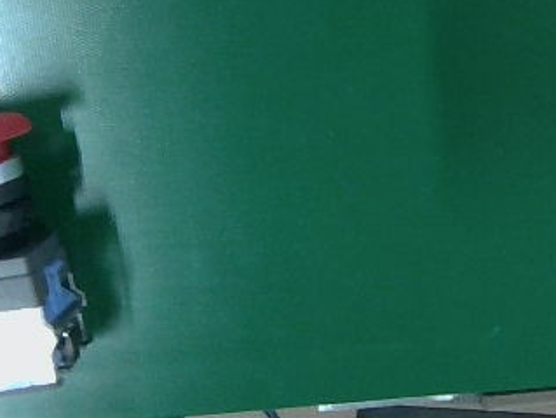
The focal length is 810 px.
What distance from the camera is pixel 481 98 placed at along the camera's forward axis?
247 mm

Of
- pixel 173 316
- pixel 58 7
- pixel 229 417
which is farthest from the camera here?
pixel 229 417

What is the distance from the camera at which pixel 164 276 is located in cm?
26.7

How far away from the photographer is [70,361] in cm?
26.3

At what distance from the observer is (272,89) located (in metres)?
0.251

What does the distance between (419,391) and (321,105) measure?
99 millimetres

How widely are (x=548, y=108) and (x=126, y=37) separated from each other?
0.132 metres

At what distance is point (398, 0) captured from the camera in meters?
0.241

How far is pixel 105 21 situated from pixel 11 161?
1.98 inches

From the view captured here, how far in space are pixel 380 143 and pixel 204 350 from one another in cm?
8.8

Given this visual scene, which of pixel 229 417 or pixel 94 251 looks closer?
pixel 94 251

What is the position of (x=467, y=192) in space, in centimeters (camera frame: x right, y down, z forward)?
(6.0, -0.5, 25.4)

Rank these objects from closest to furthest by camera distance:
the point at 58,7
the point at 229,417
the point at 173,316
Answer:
the point at 58,7
the point at 173,316
the point at 229,417

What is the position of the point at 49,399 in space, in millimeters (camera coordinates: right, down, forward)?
(-73, 61, 277)

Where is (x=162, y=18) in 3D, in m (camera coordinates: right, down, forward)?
(-0.035, -0.058, 0.248)

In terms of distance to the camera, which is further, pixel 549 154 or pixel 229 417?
pixel 229 417

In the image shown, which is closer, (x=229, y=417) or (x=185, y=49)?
(x=185, y=49)

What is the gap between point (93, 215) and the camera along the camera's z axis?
265 mm

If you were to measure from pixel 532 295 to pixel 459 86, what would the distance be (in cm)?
7.2

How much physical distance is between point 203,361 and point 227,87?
89mm

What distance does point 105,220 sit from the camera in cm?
26.5

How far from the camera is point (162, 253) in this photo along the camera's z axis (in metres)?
0.265

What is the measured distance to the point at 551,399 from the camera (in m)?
0.264
